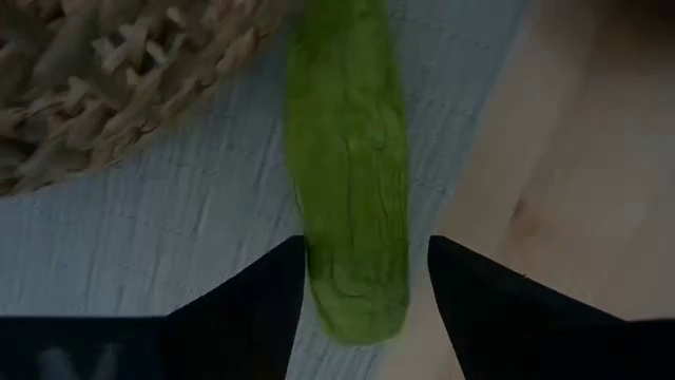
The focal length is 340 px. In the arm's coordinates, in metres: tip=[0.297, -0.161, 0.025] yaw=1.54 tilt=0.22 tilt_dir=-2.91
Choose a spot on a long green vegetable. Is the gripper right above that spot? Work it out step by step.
Long green vegetable: at (348, 190)
Spot straight below the gripper: (371, 248)
Gap right in the picture ~ -0.008 m
Gap up in the picture ~ 0.019 m
Picture right, in the arm's axes = (cos(yaw), sin(yaw)) = (cos(1.54), sin(1.54)) = (0.031, 1.000)
Picture up, in the arm's axes = (-sin(yaw), cos(yaw)) = (-1.000, 0.031)
Move = gap right * picture right + gap up * picture up = -0.008 * (0.031, 1.000) + 0.019 * (-1.000, 0.031) = (-0.019, -0.007) m
Goal = tip + move = (0.297, -0.161) + (-0.019, -0.007) = (0.278, -0.168) m
Length of the move = sqrt((-0.019)**2 + (-0.007)**2) = 0.02025 m
Lined up (within 0.02 m)? 0.02025 >= 0.02, so no
